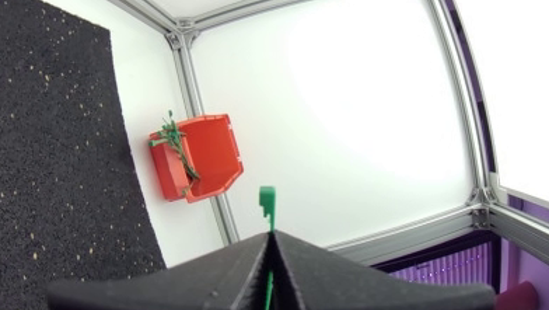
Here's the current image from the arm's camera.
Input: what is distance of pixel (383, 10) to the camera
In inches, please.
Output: 31.4 in
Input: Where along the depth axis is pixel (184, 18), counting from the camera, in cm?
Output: 80.3 cm
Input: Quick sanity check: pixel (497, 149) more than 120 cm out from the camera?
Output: no
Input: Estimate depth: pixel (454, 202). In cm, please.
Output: 82.7 cm
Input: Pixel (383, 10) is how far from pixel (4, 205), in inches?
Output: 36.5 in
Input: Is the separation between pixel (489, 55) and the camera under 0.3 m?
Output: no
